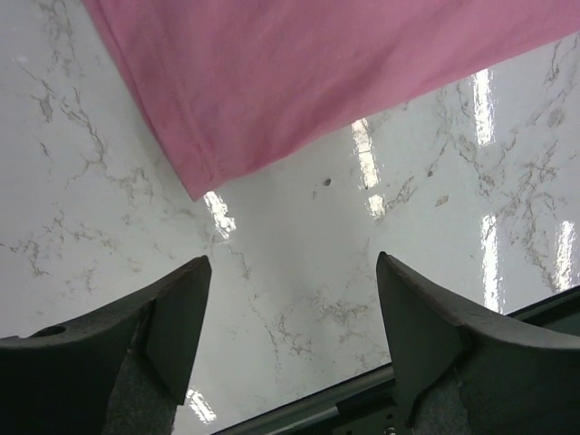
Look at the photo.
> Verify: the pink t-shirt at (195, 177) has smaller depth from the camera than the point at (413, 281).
No
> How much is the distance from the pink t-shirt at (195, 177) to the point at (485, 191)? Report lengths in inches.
7.9 inches
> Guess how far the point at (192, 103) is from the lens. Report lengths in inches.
7.4 inches
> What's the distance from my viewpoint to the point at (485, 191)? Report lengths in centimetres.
25.3 centimetres
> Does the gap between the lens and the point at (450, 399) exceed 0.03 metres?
Yes
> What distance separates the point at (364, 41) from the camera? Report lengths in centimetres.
19.3 centimetres
